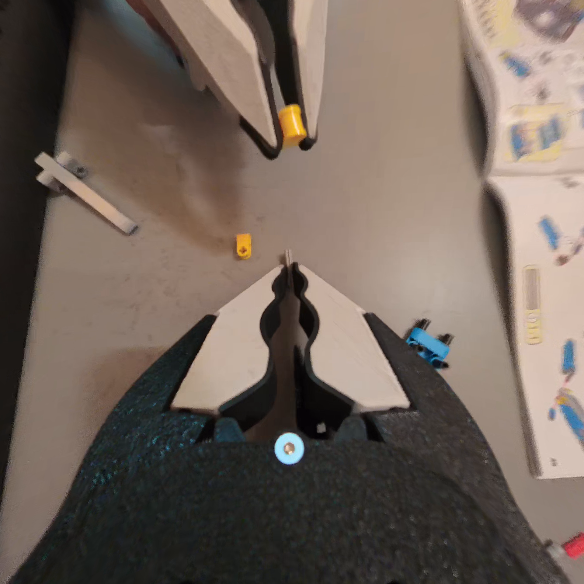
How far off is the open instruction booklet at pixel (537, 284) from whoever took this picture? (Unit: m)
0.148 m

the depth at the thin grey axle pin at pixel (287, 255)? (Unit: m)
0.159 m

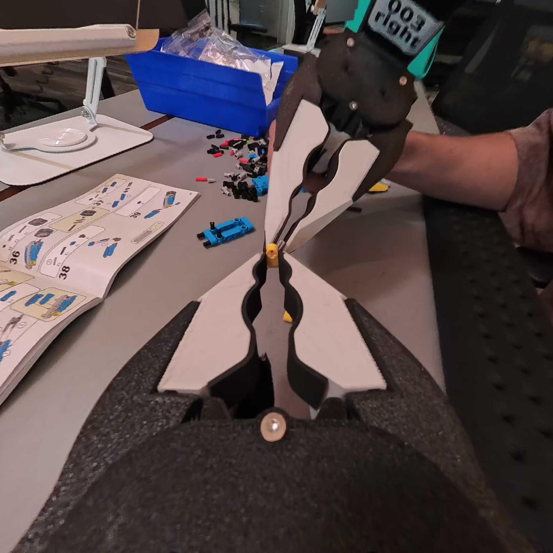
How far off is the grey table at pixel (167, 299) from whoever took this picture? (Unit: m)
0.214 m

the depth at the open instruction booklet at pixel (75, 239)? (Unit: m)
0.231 m

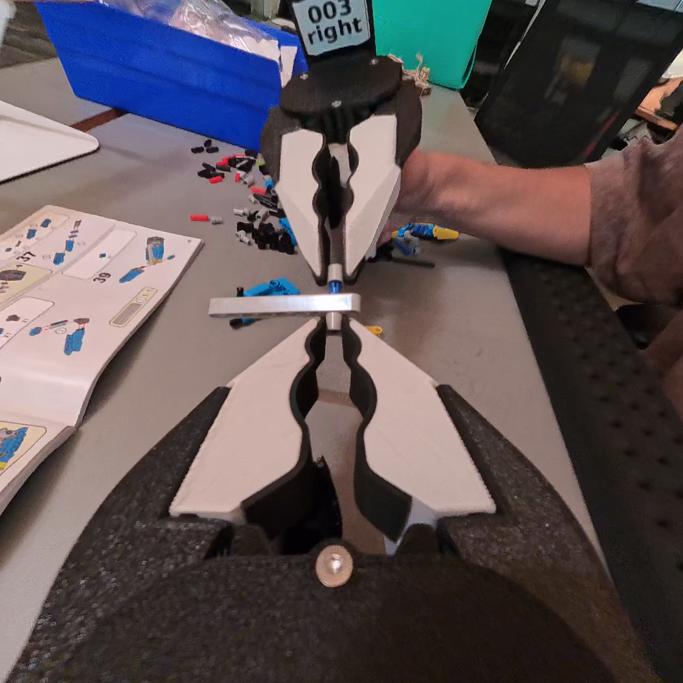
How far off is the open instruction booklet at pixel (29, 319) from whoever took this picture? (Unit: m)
0.190 m

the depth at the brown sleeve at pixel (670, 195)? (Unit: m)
0.301 m

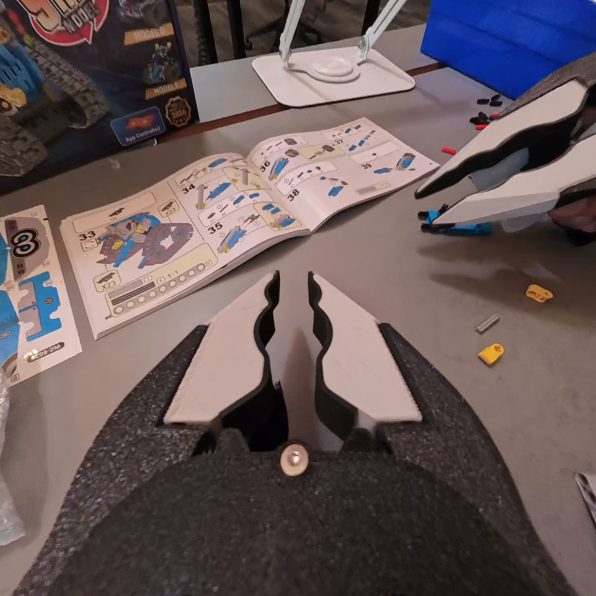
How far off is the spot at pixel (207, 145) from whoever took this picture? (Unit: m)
0.292 m

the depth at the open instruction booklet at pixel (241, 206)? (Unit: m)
0.219 m

